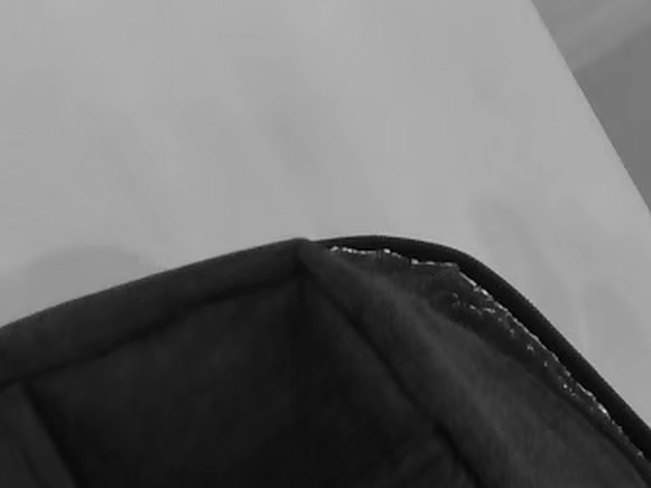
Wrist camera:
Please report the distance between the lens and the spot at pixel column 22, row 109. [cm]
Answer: 43.1 centimetres.
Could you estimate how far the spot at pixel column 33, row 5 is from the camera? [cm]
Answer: 46.0 centimetres.
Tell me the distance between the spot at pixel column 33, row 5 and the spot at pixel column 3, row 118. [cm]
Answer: 6.2 centimetres.
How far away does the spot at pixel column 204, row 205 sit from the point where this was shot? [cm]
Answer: 48.6 centimetres.
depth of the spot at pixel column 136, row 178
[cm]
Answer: 46.1 centimetres.
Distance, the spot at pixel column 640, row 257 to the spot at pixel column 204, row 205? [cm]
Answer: 42.5 centimetres.
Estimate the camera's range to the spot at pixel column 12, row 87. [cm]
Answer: 43.1 centimetres.
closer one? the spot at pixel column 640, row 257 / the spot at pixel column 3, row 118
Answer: The spot at pixel column 3, row 118.
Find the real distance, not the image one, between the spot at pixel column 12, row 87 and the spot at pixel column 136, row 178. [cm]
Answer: 5.9 centimetres.
